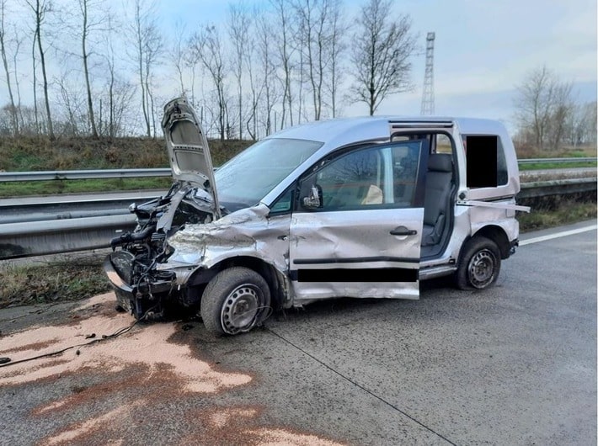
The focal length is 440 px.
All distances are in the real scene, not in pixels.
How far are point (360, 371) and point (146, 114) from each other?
71.0 feet

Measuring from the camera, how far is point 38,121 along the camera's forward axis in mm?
19672

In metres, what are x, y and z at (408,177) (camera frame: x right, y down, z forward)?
(1.05, -0.44, 4.20)

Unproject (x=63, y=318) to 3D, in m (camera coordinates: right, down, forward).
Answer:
(-2.13, 0.86, 3.94)

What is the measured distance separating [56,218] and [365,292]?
3.83 meters

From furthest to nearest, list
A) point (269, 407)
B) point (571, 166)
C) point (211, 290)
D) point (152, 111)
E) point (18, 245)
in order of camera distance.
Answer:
point (571, 166), point (152, 111), point (18, 245), point (211, 290), point (269, 407)

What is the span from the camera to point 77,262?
5.24 metres

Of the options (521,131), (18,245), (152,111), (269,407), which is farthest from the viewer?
(521,131)

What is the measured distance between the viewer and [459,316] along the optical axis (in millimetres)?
4348

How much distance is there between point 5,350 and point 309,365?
2330mm

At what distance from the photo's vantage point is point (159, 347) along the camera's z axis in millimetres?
3447

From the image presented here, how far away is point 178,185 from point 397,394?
2.86 meters

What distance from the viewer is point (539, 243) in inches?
294

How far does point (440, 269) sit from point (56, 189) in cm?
1335

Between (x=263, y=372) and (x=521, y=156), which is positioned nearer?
(x=263, y=372)

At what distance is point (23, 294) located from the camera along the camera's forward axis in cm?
433

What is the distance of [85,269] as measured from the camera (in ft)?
16.7

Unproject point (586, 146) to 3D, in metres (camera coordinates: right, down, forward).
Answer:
(30.73, -8.23, 46.56)

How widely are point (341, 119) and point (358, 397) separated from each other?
8.93 feet

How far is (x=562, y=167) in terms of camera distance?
92.5 feet

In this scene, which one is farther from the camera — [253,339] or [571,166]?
[571,166]

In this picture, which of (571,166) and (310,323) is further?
(571,166)

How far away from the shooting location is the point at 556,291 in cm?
517
